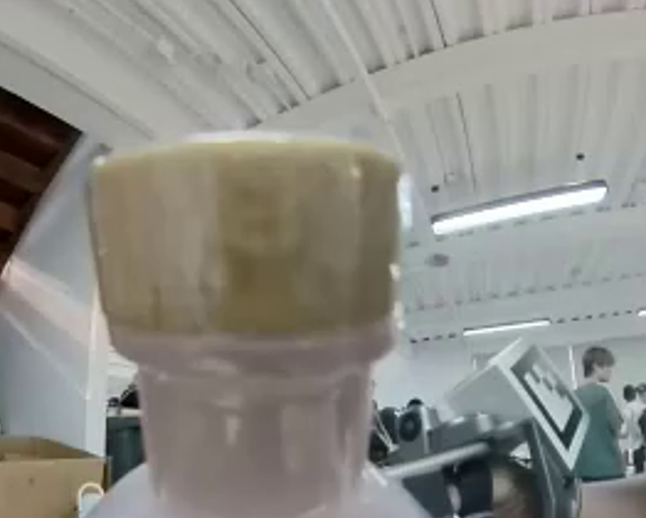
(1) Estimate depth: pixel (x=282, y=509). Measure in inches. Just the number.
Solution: 2.2
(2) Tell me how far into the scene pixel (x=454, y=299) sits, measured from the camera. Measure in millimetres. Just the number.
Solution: 5308
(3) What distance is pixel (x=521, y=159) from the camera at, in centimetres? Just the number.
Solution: 267.7
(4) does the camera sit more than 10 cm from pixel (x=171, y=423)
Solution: No
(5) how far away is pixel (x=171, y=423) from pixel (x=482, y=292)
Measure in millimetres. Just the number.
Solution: 5557
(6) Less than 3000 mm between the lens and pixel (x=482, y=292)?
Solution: No
